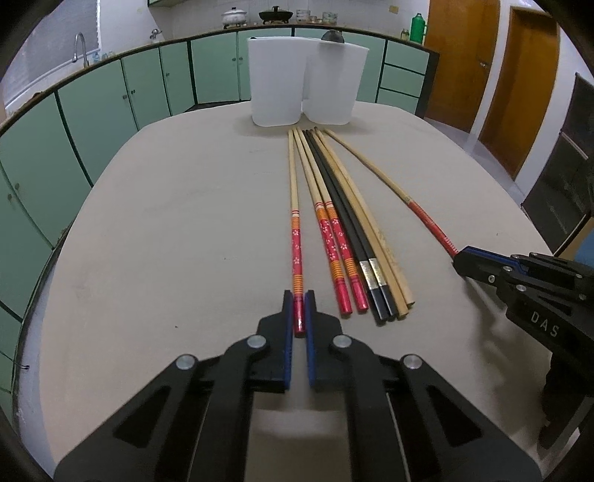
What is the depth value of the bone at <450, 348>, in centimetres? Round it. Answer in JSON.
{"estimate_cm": null}
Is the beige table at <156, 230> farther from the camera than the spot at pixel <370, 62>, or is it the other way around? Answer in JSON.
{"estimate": "spot at pixel <370, 62>"}
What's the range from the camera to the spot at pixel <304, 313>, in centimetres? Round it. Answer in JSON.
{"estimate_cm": 12}
